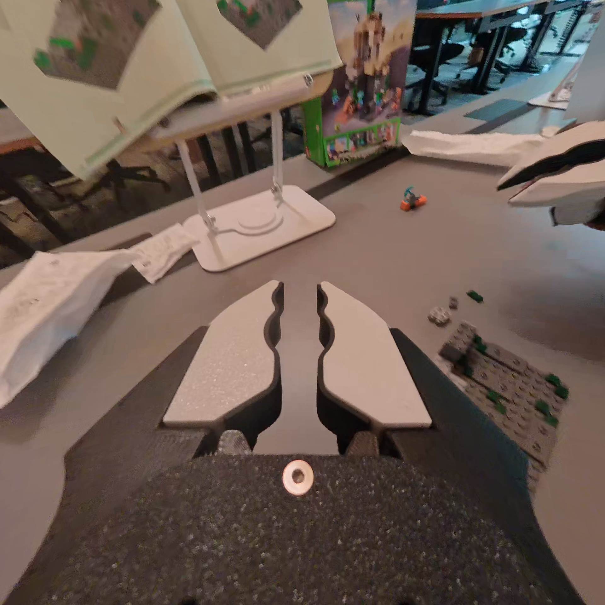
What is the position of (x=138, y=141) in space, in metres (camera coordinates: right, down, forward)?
(-0.161, -0.159, 0.249)

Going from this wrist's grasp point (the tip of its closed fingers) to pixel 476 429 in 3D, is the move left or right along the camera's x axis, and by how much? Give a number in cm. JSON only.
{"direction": "right", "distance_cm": 4.4}

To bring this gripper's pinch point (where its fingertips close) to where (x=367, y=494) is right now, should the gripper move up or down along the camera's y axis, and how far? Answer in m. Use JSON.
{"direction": "down", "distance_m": 0.045}

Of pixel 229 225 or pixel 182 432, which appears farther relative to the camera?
pixel 229 225

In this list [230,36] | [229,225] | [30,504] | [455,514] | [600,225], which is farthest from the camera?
[229,225]

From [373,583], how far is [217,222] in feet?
1.517

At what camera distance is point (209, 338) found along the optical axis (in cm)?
8.8

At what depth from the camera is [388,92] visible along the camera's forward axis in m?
0.496

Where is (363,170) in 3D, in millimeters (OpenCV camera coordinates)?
(126, -274, 526)

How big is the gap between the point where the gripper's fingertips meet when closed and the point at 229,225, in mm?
328

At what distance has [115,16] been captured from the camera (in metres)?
0.199

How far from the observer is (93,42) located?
7.88 inches

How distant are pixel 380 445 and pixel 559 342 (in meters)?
0.299

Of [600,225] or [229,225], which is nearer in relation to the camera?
[600,225]

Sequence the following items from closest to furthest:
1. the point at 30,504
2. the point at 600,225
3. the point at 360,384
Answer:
the point at 360,384, the point at 30,504, the point at 600,225

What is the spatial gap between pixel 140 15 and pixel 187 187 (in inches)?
85.91

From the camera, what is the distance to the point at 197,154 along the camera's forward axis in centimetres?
236.9

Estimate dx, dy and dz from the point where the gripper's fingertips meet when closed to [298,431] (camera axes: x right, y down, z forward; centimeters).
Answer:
(-0.2, 12.0, 7.4)

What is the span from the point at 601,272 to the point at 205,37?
512 mm

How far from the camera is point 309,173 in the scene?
0.536 meters

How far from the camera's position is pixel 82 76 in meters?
0.206

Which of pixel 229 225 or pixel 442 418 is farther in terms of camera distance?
pixel 229 225

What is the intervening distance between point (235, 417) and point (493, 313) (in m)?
0.312

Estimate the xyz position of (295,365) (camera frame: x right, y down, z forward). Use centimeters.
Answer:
(-0.7, 6.4, 25.7)

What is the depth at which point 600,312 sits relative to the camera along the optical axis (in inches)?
10.56

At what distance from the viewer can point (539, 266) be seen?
0.317 m

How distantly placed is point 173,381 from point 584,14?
6024 millimetres
